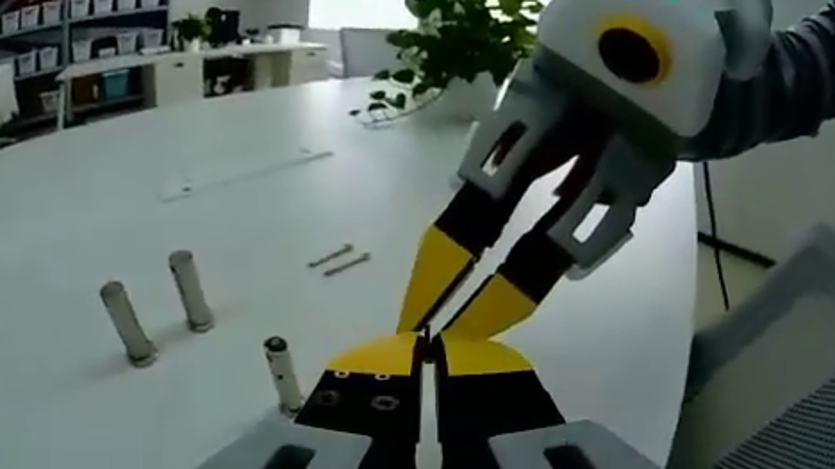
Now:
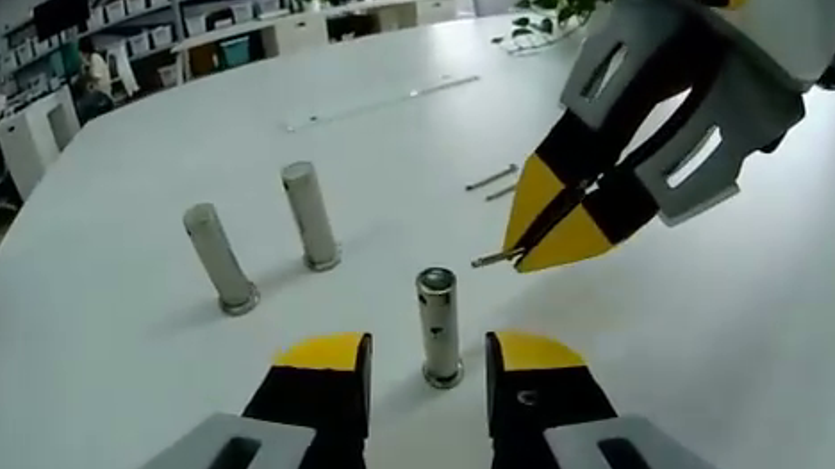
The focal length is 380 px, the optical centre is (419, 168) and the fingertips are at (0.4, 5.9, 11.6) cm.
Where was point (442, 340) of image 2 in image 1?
[286, 384]
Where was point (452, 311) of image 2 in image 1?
[289, 365]
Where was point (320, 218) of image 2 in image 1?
[197, 290]
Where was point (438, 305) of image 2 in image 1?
[279, 361]
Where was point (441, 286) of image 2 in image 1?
[279, 349]
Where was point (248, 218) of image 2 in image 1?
[141, 283]
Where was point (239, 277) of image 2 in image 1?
[141, 336]
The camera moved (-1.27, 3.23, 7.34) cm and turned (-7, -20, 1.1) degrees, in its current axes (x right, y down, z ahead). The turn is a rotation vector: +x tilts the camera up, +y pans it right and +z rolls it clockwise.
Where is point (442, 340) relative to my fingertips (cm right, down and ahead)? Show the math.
In image 1: (286, 384)
Lens distortion: too large to triangulate
Depth ≈ 13.2 cm
Right of the camera ≈ 0.9 cm
Down from the camera ≈ 6.5 cm
From the fingertips = (right, down, depth) - fingertips = (0.9, 6.5, 13.2) - (0.4, 5.9, 11.6) = (0.5, 0.6, 1.6) cm
Would closing now pinch that exact spot? no
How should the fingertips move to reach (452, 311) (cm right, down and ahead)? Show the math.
In image 1: (289, 365)
Lens distortion: too large to triangulate
Depth ≈ 12.7 cm
Right of the camera ≈ 1.2 cm
Down from the camera ≈ 5.0 cm
From the fingertips = (right, down, depth) - fingertips = (1.2, 5.0, 12.7) - (0.4, 5.9, 11.6) = (0.8, -0.9, 1.1) cm
Would closing now pinch that exact spot? maybe
